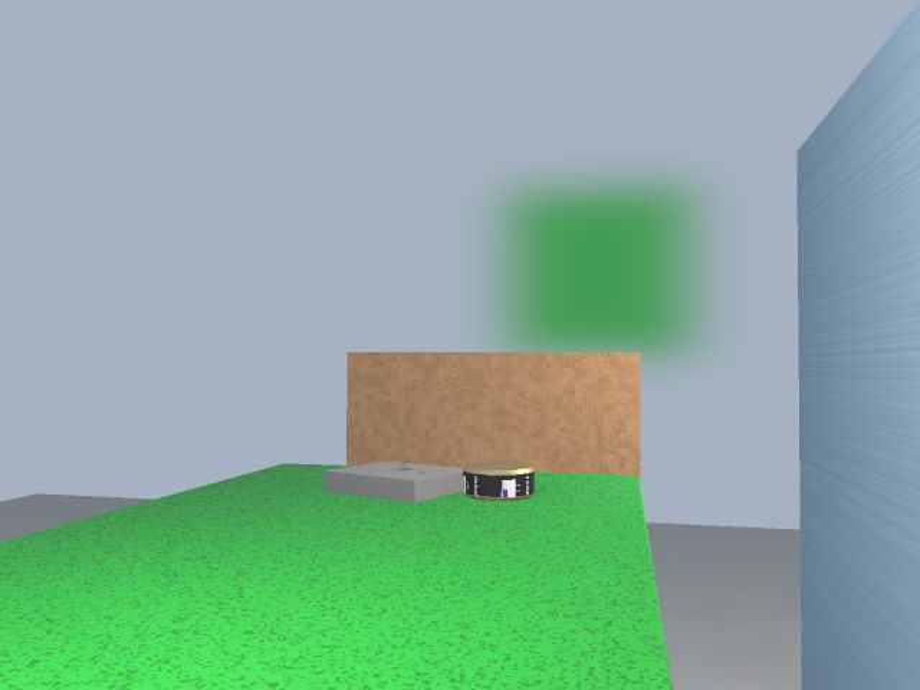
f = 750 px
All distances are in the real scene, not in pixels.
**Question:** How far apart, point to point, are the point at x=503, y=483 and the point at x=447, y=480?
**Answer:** Roughly 3.1 inches.

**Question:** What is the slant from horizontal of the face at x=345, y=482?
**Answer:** Roughly 90 deg.

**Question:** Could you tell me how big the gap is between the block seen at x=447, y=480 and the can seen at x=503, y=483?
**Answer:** Roughly 0.4 inches.

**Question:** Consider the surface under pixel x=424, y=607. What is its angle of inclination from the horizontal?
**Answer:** Roughly 0 deg.

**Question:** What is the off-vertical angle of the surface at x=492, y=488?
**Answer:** Roughly 0 deg.

